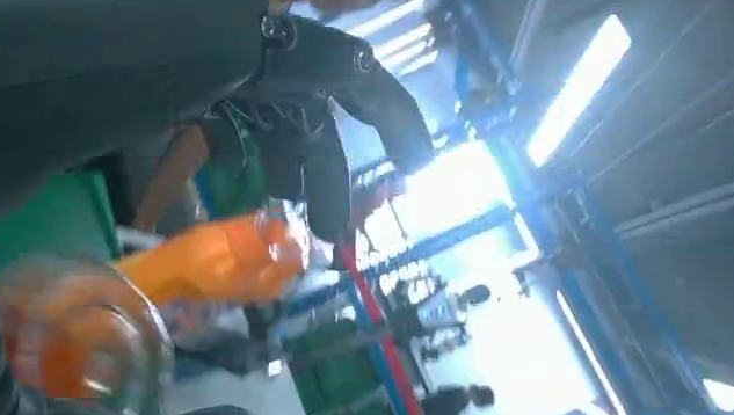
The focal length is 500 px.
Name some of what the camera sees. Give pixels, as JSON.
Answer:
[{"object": "cap", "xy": [80, 334]}]

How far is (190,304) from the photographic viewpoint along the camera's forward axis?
1.409 ft

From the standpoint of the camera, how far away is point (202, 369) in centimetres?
76.1

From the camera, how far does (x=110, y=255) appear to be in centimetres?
64.3

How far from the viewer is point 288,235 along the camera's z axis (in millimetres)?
439

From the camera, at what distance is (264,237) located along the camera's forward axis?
0.43 meters

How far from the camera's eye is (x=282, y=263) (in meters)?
0.44
